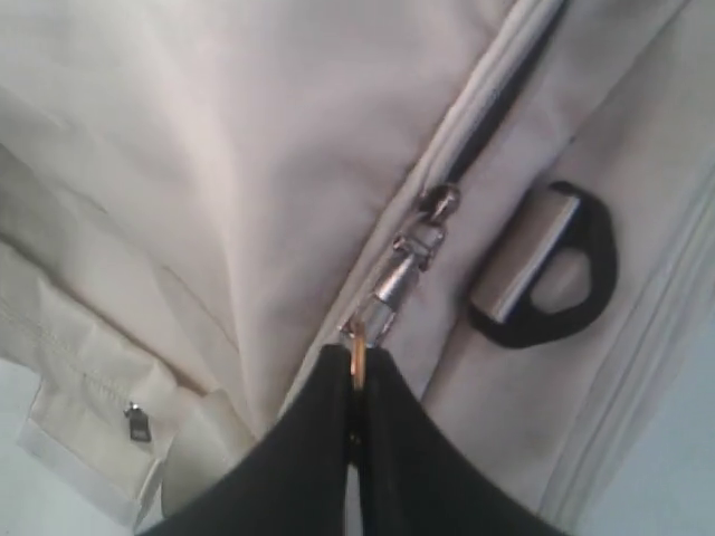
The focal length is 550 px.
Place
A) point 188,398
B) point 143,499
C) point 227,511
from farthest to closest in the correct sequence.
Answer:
point 143,499 → point 188,398 → point 227,511

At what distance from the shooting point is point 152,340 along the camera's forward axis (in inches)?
10.81

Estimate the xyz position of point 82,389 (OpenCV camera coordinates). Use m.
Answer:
(-0.152, 0.080, 0.308)

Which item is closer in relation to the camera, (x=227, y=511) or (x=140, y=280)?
(x=227, y=511)

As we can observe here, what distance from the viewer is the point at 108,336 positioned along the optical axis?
11.05 inches

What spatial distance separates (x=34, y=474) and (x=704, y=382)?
429mm

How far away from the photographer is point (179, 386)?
0.27m

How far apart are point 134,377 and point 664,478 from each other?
27.3 centimetres

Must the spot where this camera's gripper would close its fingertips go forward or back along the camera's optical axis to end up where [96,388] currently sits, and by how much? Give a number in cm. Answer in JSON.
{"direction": "forward", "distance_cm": 17.9}

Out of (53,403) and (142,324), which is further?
(53,403)

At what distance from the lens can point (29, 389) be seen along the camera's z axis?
1.284 feet

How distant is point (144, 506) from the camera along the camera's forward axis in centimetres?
36.3

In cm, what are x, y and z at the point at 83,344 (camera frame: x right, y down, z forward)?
(-14.2, 5.2, 29.0)

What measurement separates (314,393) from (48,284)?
0.26m

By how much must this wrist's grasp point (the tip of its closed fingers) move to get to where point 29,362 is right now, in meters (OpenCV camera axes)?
(-0.192, 0.037, 0.208)

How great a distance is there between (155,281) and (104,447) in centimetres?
16.5

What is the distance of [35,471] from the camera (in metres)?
0.39

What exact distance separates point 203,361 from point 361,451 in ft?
0.59

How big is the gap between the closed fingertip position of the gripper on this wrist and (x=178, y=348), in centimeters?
17.3

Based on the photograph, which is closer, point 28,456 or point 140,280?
point 140,280

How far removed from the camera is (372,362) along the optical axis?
0.11 metres

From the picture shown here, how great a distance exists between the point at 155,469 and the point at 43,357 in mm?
103

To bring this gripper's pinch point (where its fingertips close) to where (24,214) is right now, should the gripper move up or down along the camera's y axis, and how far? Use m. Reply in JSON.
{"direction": "up", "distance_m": 0.048}

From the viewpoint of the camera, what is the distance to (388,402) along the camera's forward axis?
92 millimetres

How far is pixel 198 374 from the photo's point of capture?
0.27m

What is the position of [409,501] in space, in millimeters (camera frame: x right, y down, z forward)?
(6, 30, 65)

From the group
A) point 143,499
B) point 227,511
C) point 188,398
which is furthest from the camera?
point 143,499
